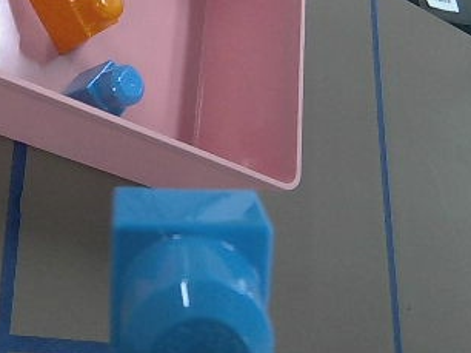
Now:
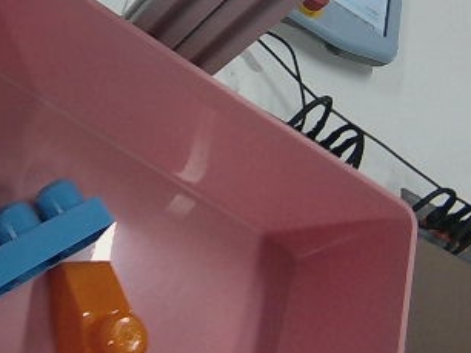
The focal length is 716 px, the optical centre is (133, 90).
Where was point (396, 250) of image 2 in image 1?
out of view
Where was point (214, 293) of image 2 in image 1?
out of view
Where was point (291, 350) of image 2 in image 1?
[215, 21]
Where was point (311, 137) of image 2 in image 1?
out of view
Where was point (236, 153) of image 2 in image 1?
out of view
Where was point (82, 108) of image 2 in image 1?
out of view
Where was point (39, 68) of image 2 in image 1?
out of view
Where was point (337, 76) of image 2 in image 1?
out of view
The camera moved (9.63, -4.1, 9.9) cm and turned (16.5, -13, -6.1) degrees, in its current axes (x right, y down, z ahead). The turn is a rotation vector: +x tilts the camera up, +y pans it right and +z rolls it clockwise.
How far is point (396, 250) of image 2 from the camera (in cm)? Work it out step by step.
In image 1: out of view, so can't triangulate
Estimated depth ~ 42.7 cm
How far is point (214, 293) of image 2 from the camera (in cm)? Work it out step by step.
In image 1: out of view, so can't triangulate
Estimated depth ~ 46.0 cm
